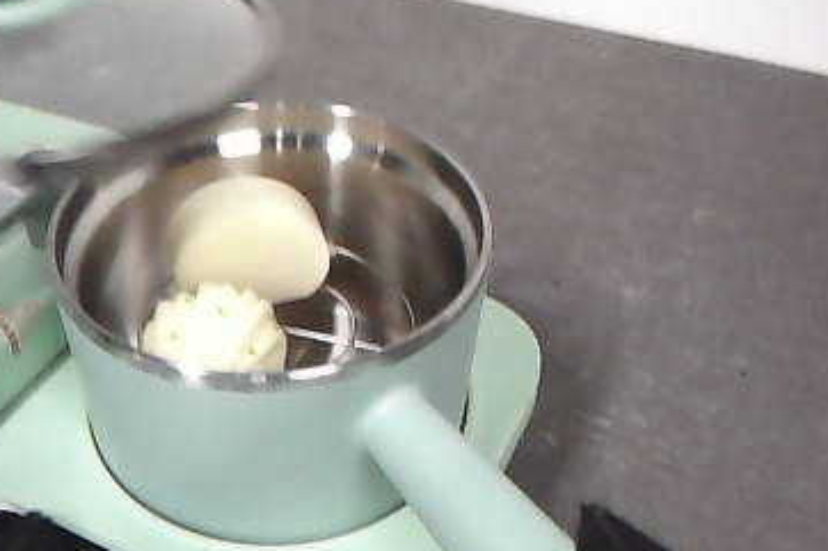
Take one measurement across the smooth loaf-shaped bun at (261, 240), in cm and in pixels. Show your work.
True size ≈ 6.1 cm
Endpoints: (170, 240), (325, 240)
Size in the image = 325 − 170 = 155 px
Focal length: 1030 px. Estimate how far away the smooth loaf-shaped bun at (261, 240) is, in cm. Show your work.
Depth = focal length × true size / size in the image = 1030 × 6.1 / 155 = 40.5 cm
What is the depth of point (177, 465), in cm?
34.7
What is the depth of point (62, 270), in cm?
35.5
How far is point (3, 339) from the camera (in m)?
0.405
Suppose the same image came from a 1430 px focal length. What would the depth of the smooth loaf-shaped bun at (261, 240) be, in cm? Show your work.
Depth = focal length × true size / size in the image = 1430 × 6.1 / 155 = 56.3 cm
